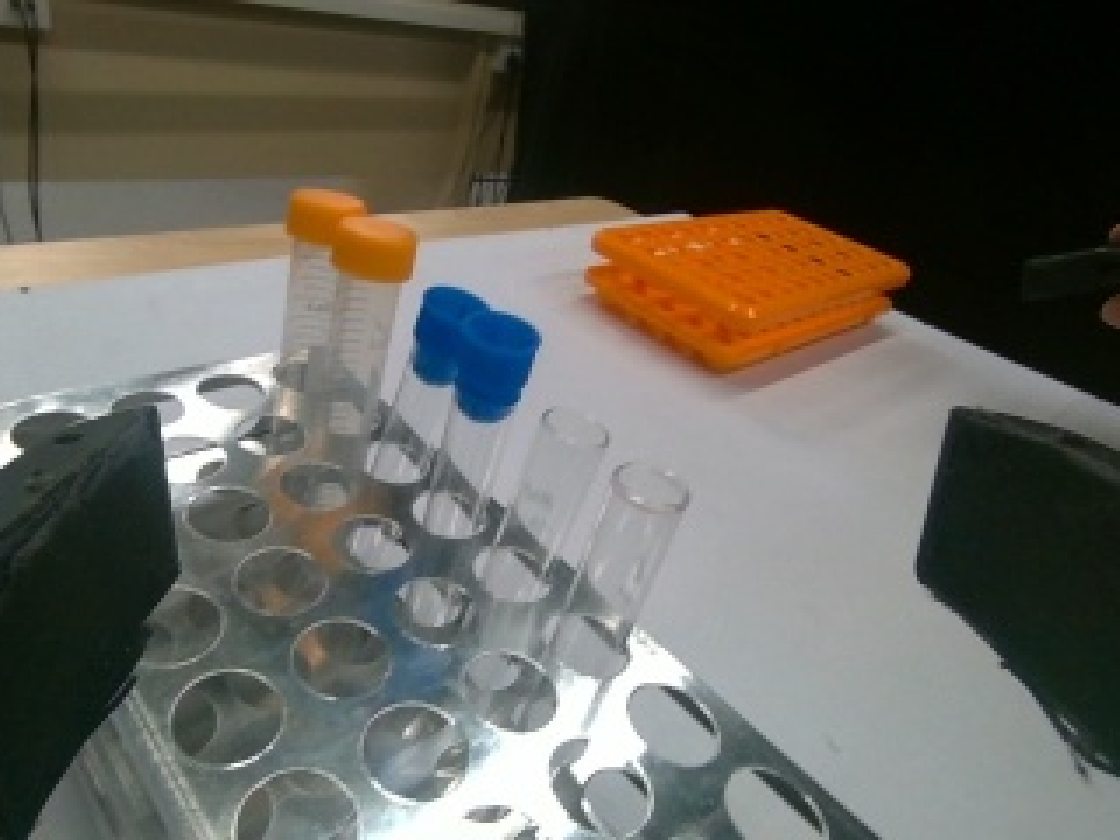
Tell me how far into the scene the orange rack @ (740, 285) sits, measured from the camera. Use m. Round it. It's roughly 0.46 metres from the lens.
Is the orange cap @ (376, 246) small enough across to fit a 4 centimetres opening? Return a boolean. True
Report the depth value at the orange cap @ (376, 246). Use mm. Roughly 182 millimetres.
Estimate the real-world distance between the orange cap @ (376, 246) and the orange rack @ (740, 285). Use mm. Looks like 337 millimetres.
